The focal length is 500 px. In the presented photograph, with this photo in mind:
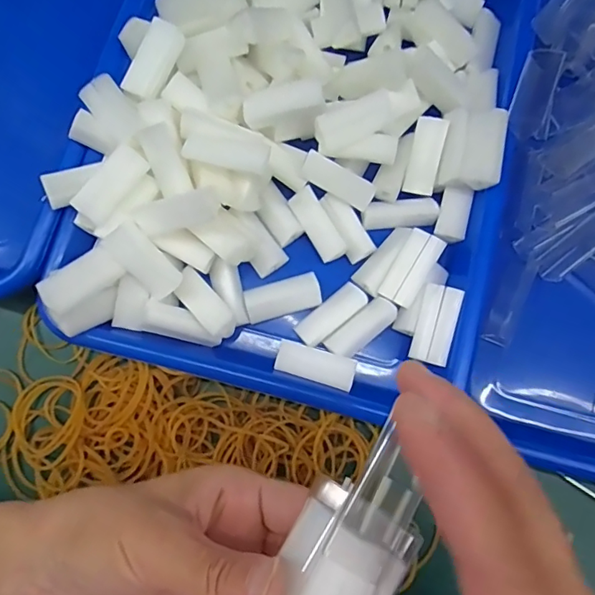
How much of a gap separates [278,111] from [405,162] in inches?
3.36

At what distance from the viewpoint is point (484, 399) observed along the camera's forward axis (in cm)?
29.6

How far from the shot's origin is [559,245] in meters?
0.304

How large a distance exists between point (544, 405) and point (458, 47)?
0.230 m

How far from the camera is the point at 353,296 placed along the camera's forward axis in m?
0.301

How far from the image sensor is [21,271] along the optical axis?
278mm

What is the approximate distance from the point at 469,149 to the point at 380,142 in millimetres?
51

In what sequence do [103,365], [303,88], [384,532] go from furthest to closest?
1. [103,365]
2. [303,88]
3. [384,532]

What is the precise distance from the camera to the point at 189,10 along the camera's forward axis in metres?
0.293

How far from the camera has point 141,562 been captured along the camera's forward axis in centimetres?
16.8

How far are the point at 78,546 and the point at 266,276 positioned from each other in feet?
0.573

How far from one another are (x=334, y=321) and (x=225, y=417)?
8.5 centimetres

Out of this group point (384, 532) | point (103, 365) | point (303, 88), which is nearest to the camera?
point (384, 532)

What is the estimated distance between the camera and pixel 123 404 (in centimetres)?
27.7

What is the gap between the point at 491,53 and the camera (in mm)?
336

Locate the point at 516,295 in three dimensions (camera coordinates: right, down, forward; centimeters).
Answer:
(13.3, -0.1, 30.5)

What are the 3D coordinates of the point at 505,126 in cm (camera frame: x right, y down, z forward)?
(12.0, -9.8, 28.8)

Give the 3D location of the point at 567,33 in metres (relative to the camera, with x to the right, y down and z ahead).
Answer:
(0.172, -0.168, 0.319)

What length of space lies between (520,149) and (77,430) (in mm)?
310

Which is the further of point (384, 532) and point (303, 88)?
point (303, 88)

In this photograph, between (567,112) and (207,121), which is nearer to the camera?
(207,121)

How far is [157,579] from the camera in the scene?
165 mm

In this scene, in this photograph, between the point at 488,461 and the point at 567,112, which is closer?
the point at 488,461
